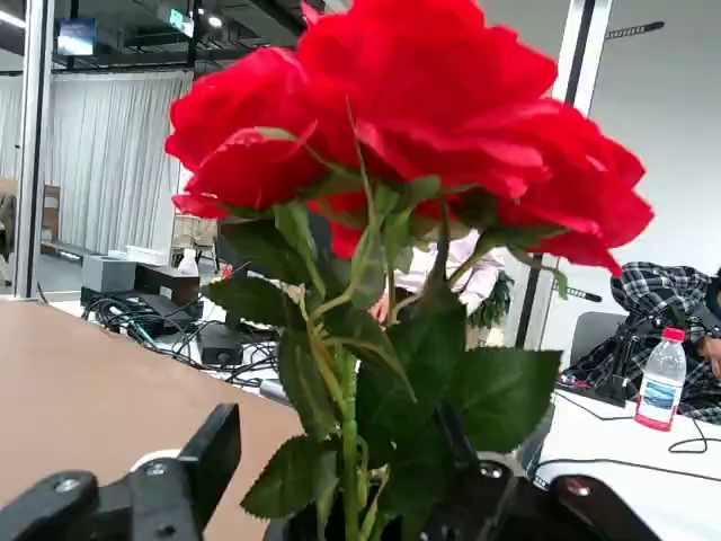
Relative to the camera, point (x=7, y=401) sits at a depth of 59.4 centimeters.
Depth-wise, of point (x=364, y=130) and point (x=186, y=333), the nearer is point (x=364, y=130).
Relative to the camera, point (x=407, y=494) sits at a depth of 15.1 centimeters.
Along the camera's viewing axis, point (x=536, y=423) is 14.9 centimeters out.
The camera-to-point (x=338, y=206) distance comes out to 14.4 centimeters.
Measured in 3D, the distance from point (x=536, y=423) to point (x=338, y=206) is 10.0 centimeters.
